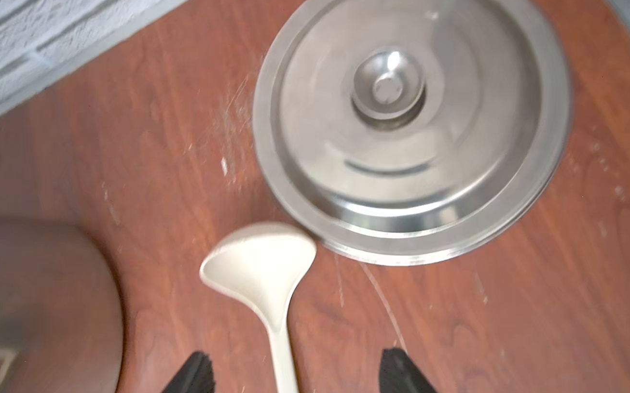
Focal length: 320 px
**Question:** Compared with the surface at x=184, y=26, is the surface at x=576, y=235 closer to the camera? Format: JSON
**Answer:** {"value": true}

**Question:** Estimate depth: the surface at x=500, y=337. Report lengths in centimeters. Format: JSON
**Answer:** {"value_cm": 24.6}

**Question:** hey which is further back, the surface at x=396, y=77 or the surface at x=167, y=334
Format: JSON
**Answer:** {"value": "surface at x=167, y=334"}

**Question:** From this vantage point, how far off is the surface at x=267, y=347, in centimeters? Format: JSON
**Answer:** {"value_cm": 28.1}

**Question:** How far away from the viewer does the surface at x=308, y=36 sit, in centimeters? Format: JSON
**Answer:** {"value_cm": 29.7}

